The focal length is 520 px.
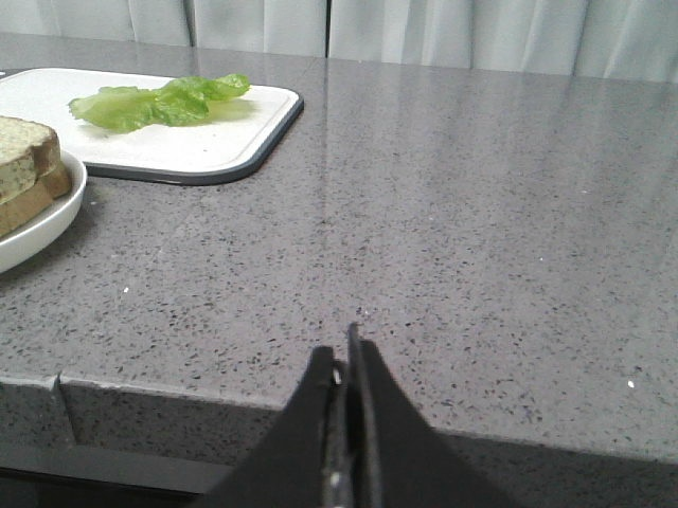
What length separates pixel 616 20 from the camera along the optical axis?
67.8cm

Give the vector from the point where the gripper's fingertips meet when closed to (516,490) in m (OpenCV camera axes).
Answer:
(0.063, 0.059, 0.076)

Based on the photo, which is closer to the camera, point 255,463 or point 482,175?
point 255,463

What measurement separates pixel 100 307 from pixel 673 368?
0.823ft

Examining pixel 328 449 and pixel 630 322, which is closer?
pixel 328 449

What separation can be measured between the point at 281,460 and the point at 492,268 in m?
0.231

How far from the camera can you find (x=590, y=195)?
37.2 centimetres

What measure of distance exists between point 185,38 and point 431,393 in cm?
69.9

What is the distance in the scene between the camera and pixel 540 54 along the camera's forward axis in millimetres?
703

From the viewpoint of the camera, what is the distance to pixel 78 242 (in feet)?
0.937

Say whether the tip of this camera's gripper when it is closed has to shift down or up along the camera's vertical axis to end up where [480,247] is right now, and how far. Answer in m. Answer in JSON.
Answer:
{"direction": "up", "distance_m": 0.029}

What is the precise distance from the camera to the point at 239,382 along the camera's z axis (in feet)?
0.665

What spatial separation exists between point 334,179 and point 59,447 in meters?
0.235

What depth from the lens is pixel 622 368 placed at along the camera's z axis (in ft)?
0.720

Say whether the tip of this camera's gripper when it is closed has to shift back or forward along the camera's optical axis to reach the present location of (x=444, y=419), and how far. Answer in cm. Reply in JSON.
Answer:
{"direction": "forward", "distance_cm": 7.6}

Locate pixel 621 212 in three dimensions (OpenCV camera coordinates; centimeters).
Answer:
(19.0, -2.0, 35.0)

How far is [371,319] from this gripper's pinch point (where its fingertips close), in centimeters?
12.4

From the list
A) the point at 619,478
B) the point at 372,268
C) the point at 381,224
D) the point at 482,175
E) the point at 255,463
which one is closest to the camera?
the point at 255,463

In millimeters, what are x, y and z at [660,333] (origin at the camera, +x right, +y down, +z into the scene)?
(149, 42, 241)

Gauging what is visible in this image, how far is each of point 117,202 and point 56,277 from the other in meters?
0.084

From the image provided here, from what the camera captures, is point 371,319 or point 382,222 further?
point 382,222

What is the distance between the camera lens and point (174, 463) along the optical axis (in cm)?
21.1

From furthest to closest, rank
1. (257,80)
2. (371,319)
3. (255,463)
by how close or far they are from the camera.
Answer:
(257,80), (371,319), (255,463)

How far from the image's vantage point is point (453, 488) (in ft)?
0.209

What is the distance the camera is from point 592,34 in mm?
691

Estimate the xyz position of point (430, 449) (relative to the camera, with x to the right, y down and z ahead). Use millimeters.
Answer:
(13, 29, 73)

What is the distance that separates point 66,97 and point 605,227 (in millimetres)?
473
